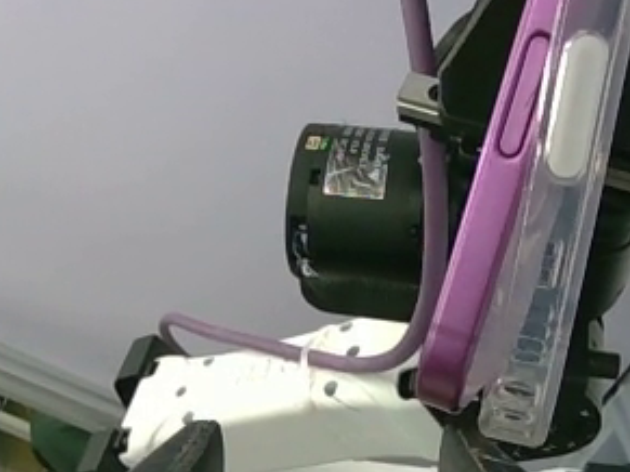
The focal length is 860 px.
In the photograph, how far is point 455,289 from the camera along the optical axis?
4.95 inches

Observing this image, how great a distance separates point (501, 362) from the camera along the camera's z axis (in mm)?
125

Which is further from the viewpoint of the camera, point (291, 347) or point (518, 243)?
point (291, 347)

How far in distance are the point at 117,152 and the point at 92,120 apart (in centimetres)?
3.0

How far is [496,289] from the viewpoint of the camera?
122 millimetres

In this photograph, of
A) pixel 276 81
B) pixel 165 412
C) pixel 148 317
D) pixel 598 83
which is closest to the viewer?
pixel 598 83

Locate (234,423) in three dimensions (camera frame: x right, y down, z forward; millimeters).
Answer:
(-38, 89, 399)

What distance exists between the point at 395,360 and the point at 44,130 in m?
0.411

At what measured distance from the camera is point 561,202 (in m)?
0.121

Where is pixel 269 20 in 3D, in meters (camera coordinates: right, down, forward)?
(-0.031, -0.149, 0.618)

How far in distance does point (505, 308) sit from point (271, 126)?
1.756 feet

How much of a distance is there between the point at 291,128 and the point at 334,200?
1.197 ft

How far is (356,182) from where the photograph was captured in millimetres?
290

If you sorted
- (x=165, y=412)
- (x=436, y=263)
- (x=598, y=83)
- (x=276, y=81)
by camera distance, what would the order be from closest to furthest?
(x=598, y=83) < (x=436, y=263) < (x=165, y=412) < (x=276, y=81)

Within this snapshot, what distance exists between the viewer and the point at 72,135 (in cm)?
65.7

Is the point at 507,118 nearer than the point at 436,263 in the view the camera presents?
Yes

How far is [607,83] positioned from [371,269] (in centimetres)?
18.5

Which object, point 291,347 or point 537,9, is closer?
point 537,9

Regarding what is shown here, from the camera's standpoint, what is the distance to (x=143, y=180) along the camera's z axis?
668 mm

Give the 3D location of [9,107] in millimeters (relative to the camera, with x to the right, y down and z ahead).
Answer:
(-225, -94, 651)

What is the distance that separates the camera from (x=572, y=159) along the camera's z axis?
12.0 centimetres

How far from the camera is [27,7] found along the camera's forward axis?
0.622 metres

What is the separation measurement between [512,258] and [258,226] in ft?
1.844
